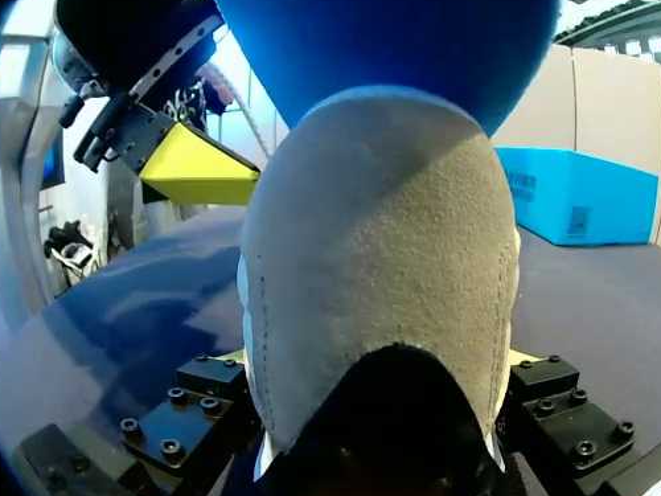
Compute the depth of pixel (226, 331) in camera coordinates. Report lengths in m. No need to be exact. Approx. 0.18 meters
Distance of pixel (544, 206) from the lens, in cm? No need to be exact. Approx. 33 centimeters
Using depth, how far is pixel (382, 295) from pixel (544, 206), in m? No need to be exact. Approx. 0.42 meters
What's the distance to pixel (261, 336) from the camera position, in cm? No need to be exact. Approx. 6 centimeters
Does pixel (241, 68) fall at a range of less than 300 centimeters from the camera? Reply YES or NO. YES
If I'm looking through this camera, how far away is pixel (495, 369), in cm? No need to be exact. Approx. 6 centimeters
